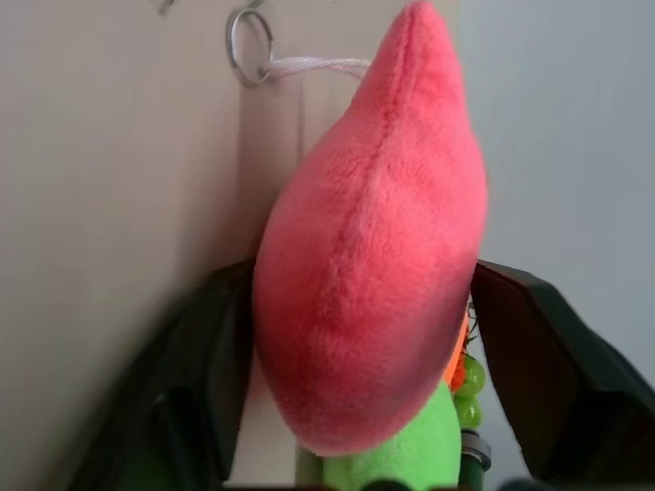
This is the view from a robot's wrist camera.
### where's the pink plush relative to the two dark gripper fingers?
The pink plush is between the two dark gripper fingers.

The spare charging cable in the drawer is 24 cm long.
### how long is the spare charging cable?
24 cm

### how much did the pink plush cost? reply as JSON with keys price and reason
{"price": null, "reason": "can't tell the price from a photo"}

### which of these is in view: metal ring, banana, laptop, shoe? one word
Ring

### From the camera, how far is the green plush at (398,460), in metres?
0.136

